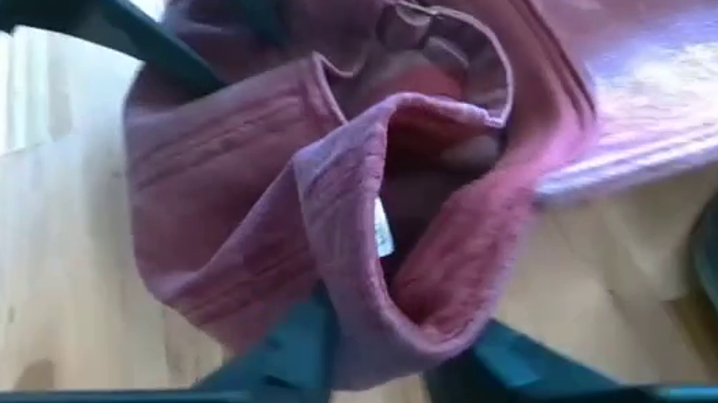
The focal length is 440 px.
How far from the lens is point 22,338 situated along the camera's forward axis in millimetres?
149

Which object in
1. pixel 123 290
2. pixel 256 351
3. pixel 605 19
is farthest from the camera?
pixel 605 19

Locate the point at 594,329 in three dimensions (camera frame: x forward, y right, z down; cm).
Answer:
(13.0, 6.9, 3.8)

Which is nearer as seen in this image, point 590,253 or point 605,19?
point 590,253

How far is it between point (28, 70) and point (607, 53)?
0.840 ft

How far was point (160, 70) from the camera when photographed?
156 mm

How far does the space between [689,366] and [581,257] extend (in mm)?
40

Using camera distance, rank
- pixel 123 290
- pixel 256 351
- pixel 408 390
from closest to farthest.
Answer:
pixel 256 351
pixel 408 390
pixel 123 290

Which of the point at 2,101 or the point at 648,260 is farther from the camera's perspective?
the point at 2,101

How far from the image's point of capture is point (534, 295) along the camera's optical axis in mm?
136

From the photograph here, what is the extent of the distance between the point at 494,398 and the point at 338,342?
31 mm

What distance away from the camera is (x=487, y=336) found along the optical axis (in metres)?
0.07

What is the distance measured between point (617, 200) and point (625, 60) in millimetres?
60

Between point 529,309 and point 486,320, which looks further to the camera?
point 529,309

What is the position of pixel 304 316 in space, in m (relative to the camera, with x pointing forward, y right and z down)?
(0.080, -0.010, 0.021)

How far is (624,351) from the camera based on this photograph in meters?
0.13

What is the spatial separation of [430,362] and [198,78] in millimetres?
132

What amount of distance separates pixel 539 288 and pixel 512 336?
0.07m

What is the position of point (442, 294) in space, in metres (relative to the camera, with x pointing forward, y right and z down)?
(0.086, 0.016, 0.018)

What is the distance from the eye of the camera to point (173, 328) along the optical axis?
0.14 meters

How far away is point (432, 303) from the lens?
0.286 ft

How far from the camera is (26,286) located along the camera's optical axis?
0.516 feet

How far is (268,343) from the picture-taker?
69 mm
